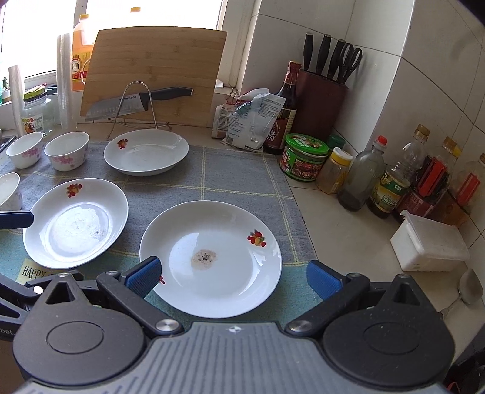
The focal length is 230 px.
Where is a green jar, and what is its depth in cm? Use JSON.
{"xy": [305, 156], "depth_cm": 46.2}
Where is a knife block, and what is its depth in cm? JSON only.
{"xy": [321, 100], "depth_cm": 48.4}
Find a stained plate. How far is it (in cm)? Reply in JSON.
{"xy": [212, 255], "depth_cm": 30.9}
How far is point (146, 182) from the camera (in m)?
0.40
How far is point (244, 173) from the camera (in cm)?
48.2
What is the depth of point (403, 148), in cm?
37.9
